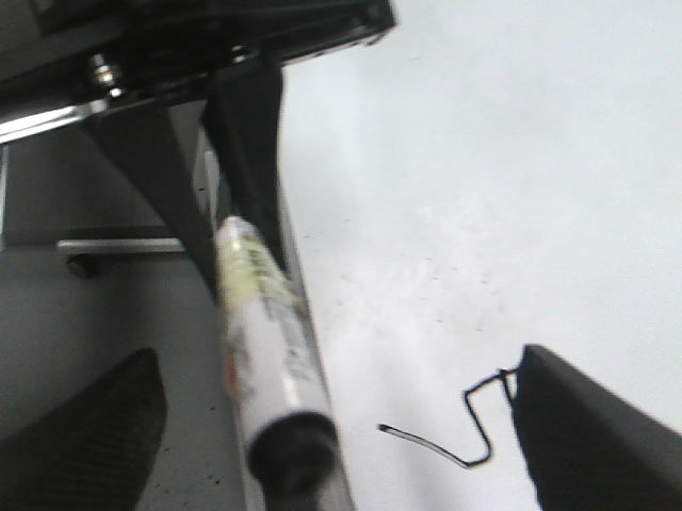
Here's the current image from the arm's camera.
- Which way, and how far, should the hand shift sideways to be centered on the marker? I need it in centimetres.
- 1.9 centimeters to the left
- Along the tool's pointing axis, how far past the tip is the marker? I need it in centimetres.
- ~1.3 centimeters
